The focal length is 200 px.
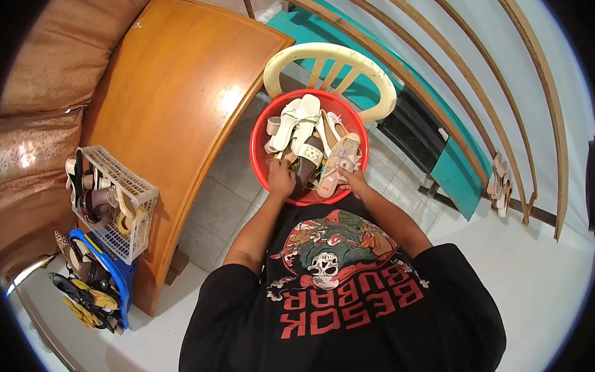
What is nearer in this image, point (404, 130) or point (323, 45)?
point (323, 45)

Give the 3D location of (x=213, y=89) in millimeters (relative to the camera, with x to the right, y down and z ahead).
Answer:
(-272, -311, 551)

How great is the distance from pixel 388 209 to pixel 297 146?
423 millimetres

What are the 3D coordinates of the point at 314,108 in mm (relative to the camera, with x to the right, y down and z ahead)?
(62, -288, 703)

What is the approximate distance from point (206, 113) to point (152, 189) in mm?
338

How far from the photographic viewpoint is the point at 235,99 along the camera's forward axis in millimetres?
566

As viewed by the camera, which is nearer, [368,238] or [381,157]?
[368,238]

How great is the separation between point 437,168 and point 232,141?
1256 mm

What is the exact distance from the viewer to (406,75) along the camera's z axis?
51.9cm

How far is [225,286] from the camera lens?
0.925 ft

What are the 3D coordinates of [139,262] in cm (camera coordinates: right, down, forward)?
(-72.8, 35.2, 66.0)

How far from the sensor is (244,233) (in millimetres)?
456

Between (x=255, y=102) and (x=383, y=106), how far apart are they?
91.5 centimetres

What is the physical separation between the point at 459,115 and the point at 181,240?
204.7 centimetres

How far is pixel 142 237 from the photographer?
2.030 ft

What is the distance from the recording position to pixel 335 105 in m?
0.814

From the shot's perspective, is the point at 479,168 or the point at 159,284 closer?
the point at 479,168

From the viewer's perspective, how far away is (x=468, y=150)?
1.932ft

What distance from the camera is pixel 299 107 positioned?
2.315 ft

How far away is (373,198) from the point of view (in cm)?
54.2

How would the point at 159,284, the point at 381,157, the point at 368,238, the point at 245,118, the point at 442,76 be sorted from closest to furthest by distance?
the point at 368,238 → the point at 442,76 → the point at 159,284 → the point at 245,118 → the point at 381,157

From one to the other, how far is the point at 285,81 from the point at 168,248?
3.966 feet

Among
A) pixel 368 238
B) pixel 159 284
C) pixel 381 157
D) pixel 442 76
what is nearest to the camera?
pixel 368 238
